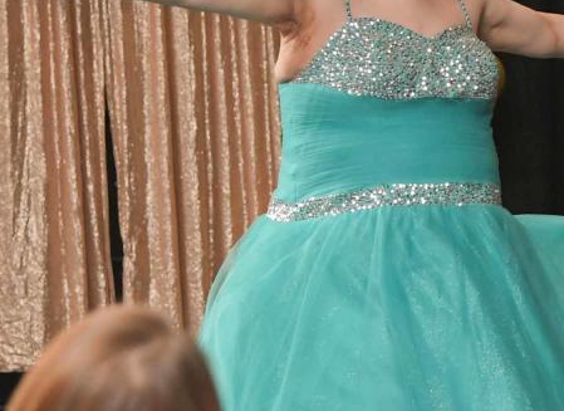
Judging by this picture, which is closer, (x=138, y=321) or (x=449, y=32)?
(x=138, y=321)

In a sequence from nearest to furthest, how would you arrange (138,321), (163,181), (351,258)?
(138,321) < (351,258) < (163,181)

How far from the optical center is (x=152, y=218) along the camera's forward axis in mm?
12673

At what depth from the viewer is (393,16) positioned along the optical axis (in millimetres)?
6762

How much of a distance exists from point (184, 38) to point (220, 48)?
16 cm

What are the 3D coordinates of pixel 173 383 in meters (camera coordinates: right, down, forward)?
(-0.08, 0.12, 2.25)

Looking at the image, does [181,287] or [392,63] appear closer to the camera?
[392,63]

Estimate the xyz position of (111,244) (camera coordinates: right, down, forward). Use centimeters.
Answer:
(-69, 16, 1309)

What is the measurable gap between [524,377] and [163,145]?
654 cm

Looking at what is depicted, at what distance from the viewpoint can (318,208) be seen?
6627mm

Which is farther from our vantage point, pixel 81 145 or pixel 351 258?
pixel 81 145

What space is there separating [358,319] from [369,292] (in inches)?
3.5

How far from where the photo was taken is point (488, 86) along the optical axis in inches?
268

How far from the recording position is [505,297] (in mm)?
6370

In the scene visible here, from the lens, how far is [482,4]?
7.19m

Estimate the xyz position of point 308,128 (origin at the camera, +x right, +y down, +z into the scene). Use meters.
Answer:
(0.05, -0.16, 6.68)

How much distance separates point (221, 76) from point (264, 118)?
0.25m

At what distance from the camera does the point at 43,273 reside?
41.4ft

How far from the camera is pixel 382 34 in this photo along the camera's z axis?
6.64 metres

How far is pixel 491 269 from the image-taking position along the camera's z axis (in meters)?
6.44

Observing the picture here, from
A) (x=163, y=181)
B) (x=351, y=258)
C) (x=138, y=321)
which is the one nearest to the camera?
(x=138, y=321)

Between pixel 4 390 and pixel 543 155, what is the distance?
2.48 meters

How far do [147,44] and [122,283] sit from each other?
1.07 meters
